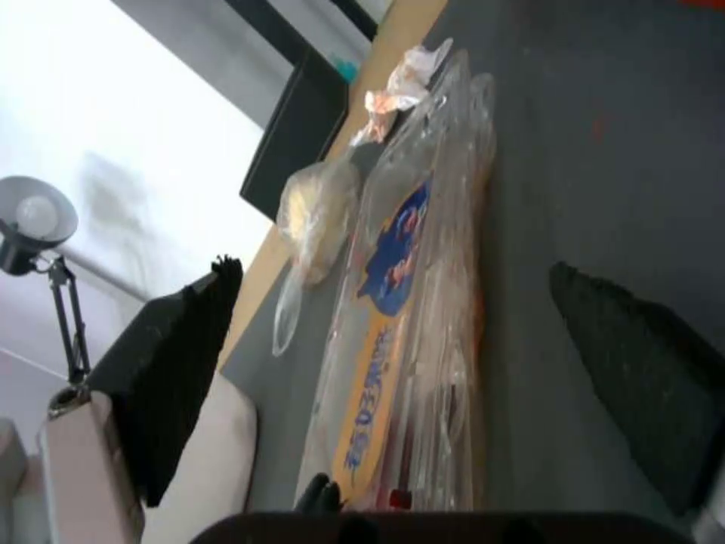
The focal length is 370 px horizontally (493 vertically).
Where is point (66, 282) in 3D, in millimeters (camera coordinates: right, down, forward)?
(-616, 16, 757)

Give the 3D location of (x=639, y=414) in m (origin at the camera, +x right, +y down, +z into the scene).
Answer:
(0.064, 0.025, 0.085)

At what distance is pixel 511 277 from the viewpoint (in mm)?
165

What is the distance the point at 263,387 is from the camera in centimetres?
40.9

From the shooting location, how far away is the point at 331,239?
353 millimetres

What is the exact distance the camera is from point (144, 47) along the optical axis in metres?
0.68

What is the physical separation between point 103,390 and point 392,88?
0.31m

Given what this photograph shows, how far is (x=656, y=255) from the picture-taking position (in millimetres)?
117

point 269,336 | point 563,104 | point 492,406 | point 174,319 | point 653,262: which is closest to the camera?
point 174,319

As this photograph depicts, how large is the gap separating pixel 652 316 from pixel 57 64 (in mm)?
953

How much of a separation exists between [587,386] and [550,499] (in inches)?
1.19

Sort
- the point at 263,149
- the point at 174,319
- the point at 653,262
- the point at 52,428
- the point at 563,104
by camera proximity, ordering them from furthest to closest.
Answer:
1. the point at 263,149
2. the point at 563,104
3. the point at 653,262
4. the point at 174,319
5. the point at 52,428

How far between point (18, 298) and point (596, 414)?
1.33m

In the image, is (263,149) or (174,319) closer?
(174,319)

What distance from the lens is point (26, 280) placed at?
3.157 feet

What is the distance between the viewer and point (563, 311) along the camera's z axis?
0.374ft

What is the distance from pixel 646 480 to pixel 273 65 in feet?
3.00

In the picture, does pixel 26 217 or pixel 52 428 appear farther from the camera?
pixel 26 217

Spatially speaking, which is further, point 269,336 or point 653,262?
point 269,336

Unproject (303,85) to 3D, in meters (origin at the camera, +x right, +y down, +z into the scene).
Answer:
(-0.092, -0.216, 0.566)

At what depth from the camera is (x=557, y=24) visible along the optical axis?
20.3 centimetres

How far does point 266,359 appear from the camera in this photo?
17.47 inches

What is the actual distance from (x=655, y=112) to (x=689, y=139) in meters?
0.02
